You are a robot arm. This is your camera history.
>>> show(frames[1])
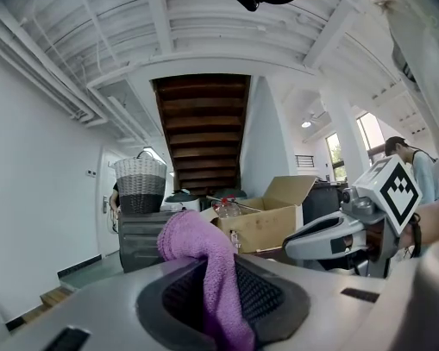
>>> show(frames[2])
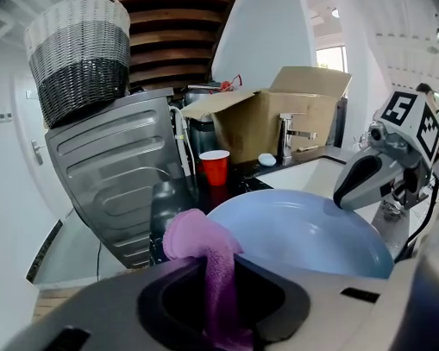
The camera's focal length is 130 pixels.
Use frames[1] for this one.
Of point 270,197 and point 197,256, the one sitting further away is point 270,197.
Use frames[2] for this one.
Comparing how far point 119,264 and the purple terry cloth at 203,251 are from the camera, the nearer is the purple terry cloth at 203,251.
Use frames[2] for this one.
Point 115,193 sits 0.44 m from the camera.
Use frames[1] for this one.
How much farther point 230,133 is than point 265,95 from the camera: 0.73 m.
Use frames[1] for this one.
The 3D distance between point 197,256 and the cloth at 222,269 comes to 0.02 m.
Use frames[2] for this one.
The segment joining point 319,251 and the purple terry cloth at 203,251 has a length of 0.17 m.
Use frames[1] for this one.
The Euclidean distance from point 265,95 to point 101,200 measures 3.11 m.
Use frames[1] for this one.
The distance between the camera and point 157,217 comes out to 0.88 m.
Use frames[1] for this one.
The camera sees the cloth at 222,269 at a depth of 0.08 m.
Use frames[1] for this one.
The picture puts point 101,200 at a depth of 1.86 m.
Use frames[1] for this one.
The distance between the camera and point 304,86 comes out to 1.47 m.
